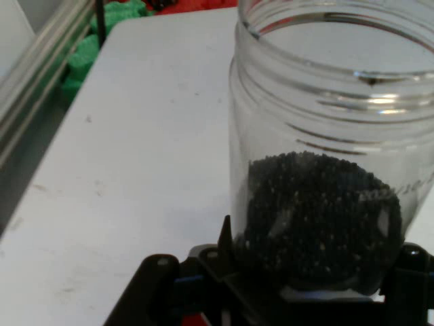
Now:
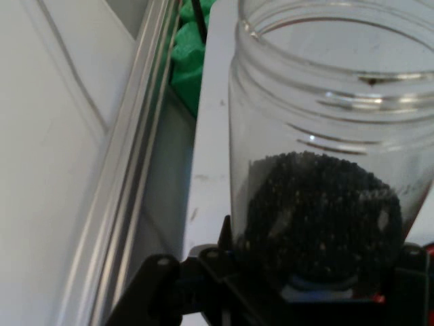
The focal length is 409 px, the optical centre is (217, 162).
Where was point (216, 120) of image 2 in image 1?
[77, 134]
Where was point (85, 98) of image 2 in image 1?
out of view
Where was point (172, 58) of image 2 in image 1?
[68, 63]
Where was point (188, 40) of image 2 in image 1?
[89, 51]
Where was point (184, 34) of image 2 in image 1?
[87, 44]
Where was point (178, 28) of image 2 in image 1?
[84, 37]
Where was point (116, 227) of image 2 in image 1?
out of view
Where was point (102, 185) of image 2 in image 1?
out of view
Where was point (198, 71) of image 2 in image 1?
hidden
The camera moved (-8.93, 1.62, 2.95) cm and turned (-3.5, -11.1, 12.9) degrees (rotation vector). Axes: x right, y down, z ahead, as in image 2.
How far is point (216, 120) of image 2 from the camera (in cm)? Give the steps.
In image 1: (77, 134)
Lens distortion: small
With the camera's turn undone = (77, 134) rotated by (3.5, 11.1, -12.9) degrees = (155, 133)
Shift in x = 155 - 216 = -61 px
Pixels from centre = 155 - 217 = -62 px
Depth = (focal length × move right - pixels from centre × move ahead) / shift = (409 × (-8.93) - (-62) × 2.95) / (-61) = (-3652.37 - (-182.9)) / (-61) = -3469.47 / (-61) = 56.9 cm
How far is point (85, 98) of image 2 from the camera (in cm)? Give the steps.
In image 1: out of view, so can't triangulate
Depth by eye ≈ 69.9 cm
